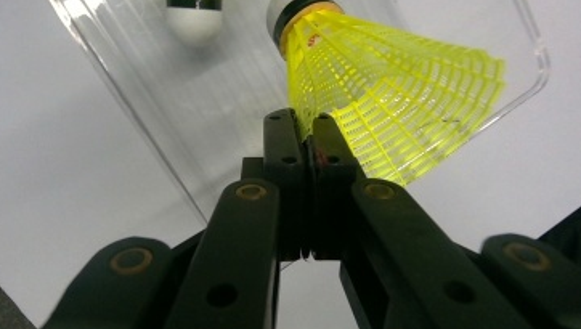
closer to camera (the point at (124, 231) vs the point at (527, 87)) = the point at (124, 231)
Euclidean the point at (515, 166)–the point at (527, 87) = 54 mm
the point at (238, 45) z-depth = 190 mm
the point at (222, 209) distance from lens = 72 mm
